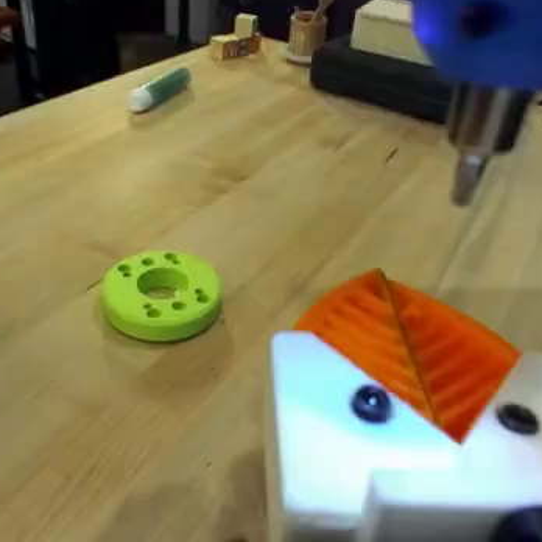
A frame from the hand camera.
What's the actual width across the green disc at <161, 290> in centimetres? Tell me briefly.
roughly 8.3 centimetres
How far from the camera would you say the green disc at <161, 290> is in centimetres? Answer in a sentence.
Its depth is about 43.8 centimetres.
